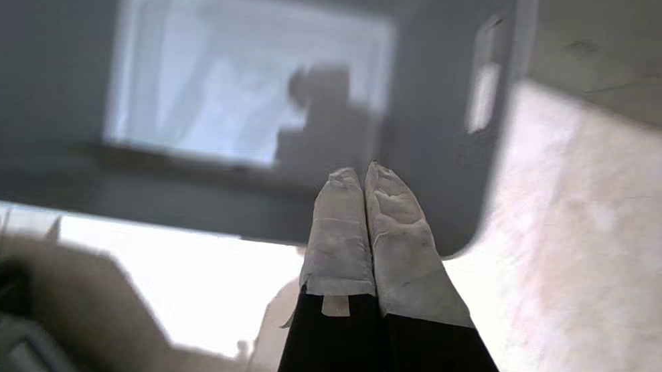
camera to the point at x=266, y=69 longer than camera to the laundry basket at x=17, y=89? Yes
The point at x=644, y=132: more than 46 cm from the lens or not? Yes
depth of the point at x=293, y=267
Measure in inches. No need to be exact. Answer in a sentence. The depth of the point at x=293, y=267 is 22 in.
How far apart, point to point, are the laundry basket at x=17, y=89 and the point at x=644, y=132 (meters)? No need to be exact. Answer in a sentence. A straight line from the laundry basket at x=17, y=89 to the point at x=644, y=132 would be 0.72 m long.
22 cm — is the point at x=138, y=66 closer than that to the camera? No
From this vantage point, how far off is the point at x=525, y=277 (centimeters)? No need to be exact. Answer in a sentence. Seen from the camera, the point at x=525, y=277 lies at a depth of 59 cm.
